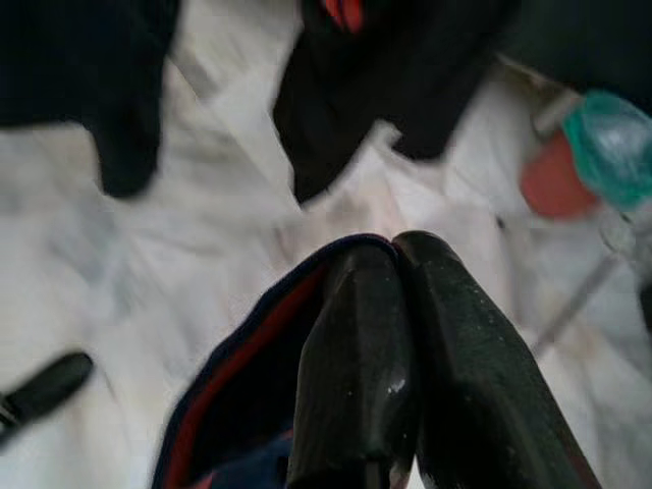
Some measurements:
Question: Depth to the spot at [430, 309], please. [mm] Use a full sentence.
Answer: Looking through the camera, the spot at [430, 309] is about 64mm away.

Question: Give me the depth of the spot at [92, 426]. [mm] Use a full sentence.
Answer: The z-distance from the camera to the spot at [92, 426] is 625mm.

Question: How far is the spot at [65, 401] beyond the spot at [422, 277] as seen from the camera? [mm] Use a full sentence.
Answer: With the spot at [422, 277] set to zero depth, the spot at [65, 401] sits at 557mm.

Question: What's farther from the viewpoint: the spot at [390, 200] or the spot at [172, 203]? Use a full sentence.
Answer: For the spot at [390, 200] versus the spot at [172, 203], the deeper object is the spot at [390, 200].

